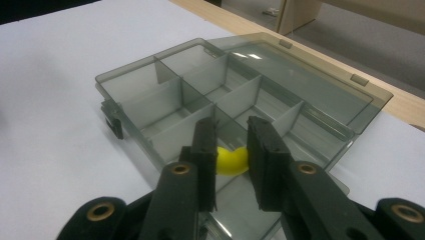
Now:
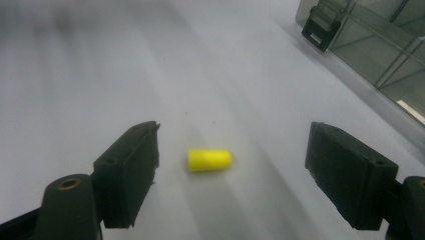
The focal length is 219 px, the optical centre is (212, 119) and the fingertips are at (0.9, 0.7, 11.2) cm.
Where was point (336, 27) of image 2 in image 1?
[116, 123]
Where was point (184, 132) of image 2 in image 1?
out of view
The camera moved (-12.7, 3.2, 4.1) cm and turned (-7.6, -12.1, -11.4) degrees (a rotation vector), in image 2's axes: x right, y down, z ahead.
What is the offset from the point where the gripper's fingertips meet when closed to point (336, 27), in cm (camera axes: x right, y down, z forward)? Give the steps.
In image 1: (116, 123)
Lens distortion: small
Without the rotation = (116, 123) rotated by (7.6, 12.1, 11.4) degrees = (170, 81)
Parallax in x = 170 - 336 = -166 px
Pixels from centre = 170 - 212 = -42 px
Depth = (focal length × move right - pixels from centre × move ahead) / parallax = (219 × (-12.7) - (-42) × 4.1) / (-166) = (-2781.3 - (-172.2)) / (-166) = -2609.1 / (-166) = 15.7 cm
Right of the camera ≈ 9.0 cm
Down from the camera ≈ -6.7 cm
From the fingertips = (right, down, depth) - fingertips = (9.0, -6.7, 15.7) - (0.9, 0.7, 11.2) = (8.1, -7.4, 4.5) cm
Would closing now pinch that exact spot? no
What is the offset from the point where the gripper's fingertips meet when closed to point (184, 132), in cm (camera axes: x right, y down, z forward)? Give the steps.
In image 1: out of view, so can't triangulate
Depth ≈ 14.1 cm
Right of the camera = (x - centre x) × depth / focal length = (184 - 212) × 14.1 / 219 = -1.8 cm
Down from the camera = (y - centre y) × depth / focal length = (132 - 119) × 14.1 / 219 = 0.8 cm
From the fingertips = (right, down, depth) - fingertips = (-1.8, 0.8, 14.1) - (0.9, 0.7, 11.2) = (-2.7, 0.1, 2.9) cm
Would closing now pinch that exact spot? no
